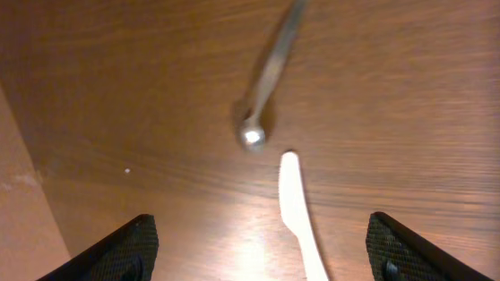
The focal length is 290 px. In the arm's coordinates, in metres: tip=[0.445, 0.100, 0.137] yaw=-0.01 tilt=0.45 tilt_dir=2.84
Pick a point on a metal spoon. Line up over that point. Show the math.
Metal spoon: at (252, 133)
Going straight down, the gripper lands at: (343, 114)
Error right in the image ≈ -0.076 m
Error up in the image ≈ -0.026 m
Image right, in the arm's axes = (cos(yaw), sin(yaw)) = (cos(-0.01), sin(-0.01)) = (1.000, -0.010)
Image up, in the arm's axes = (-sin(yaw), cos(yaw)) = (0.010, 1.000)
Move = error right · image right + error up · image up = -0.076 · (1.000, -0.010) + (-0.026) · (0.010, 1.000) = (-0.076, -0.025) m
New position = tip + move = (0.445, 0.100) + (-0.076, -0.025) = (0.369, 0.075) m
Distance to move = √((-0.076)² + (-0.025)²) = 0.080 m
Lined up before moving (within 0.02 m)? 0.080 ≥ 0.02, so no
